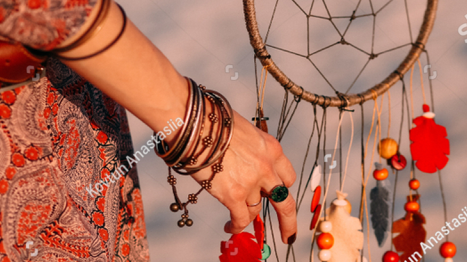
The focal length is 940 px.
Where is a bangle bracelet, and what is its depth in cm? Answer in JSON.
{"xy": [108, 45], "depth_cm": 71.6}
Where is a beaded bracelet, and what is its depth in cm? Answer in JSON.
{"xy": [197, 144], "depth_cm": 78.0}
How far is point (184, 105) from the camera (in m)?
0.77
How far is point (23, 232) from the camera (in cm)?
79.7
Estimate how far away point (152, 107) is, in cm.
75.7
